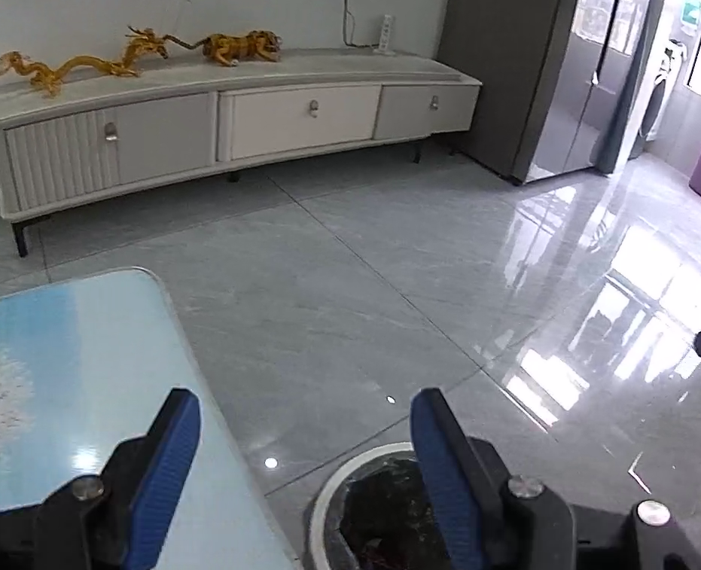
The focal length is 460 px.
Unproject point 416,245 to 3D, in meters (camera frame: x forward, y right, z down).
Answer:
(1.397, 0.202, -0.118)

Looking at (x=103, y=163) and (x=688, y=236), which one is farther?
(x=688, y=236)

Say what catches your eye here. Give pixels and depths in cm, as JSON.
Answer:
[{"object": "white trash bin", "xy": [336, 568], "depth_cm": 42.1}, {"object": "grey tile floor", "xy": [388, 281], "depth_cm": 123.1}, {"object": "table", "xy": [35, 357], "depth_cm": 30.7}]

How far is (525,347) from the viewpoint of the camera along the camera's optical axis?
3.688 ft

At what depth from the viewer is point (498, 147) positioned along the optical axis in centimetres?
187.9

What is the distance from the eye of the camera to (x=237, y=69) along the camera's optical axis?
1220 mm

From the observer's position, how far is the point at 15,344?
311 millimetres

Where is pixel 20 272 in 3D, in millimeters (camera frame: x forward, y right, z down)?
(982, -854, -28)

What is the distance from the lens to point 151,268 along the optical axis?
1097 millimetres

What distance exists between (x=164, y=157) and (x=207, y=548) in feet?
3.714

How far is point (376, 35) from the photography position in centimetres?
168.5

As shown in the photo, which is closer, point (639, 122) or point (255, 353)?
point (255, 353)

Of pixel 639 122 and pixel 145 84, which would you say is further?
pixel 639 122

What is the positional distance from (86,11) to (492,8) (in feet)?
5.062

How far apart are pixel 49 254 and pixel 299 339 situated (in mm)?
727

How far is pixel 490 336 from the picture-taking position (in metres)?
1.133

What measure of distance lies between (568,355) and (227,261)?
37.06 inches

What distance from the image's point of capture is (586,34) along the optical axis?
1.510 metres
